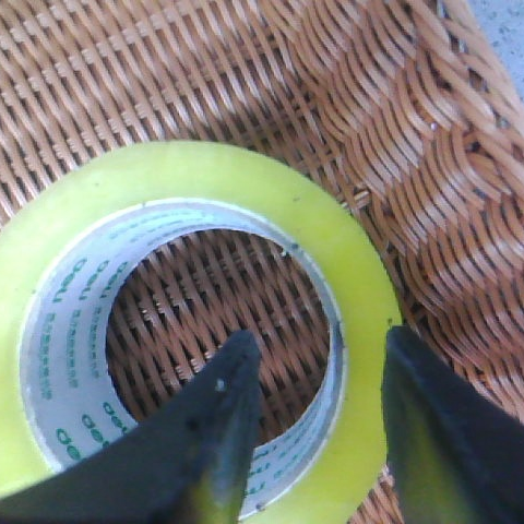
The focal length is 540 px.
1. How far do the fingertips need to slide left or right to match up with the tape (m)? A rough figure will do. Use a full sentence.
Seen from the wrist camera, the tape is offset from the fingertips by 0.07 m to the left.
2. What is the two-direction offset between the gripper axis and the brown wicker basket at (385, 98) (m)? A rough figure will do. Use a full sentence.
The end effector points straight at the brown wicker basket after shifting 0.02 m to the right and 0.05 m up.
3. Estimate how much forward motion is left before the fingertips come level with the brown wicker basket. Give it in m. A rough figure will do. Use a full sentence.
Moving straight along its axis, the tool tip reaches the level of the brown wicker basket after 0.07 m.
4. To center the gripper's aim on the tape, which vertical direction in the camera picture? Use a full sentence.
To point right at the tape, the image-frame shift for the gripper is down.
